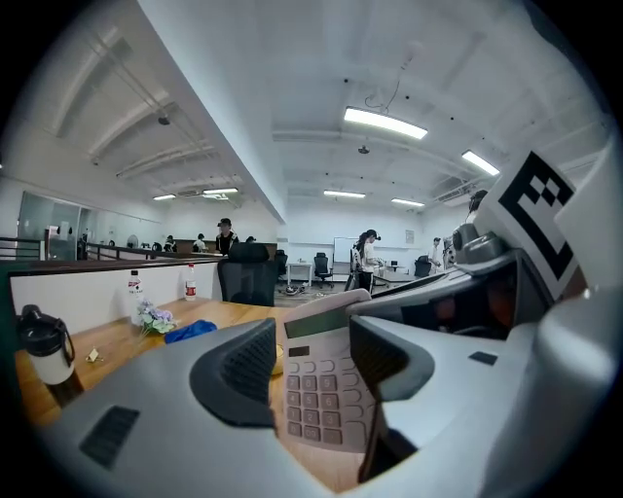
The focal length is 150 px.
Operator: Check whether the distance from the camera to point column 321, row 231 exceeds 200 centimeters. True or false?
Robot: True
Operator: From where this photo was taken, how far away is the blue cloth at column 190, row 331? No need to be exact.
Robot: Depth: 40 centimeters.
Operator: What distance is point column 286, row 173 from the camera at? No need to be exact.
Robot: Point column 286, row 173 sits about 390 centimeters away.
Operator: Depth estimate for point column 351, row 155, please. No need to be exact.
Robot: Depth: 303 centimeters.
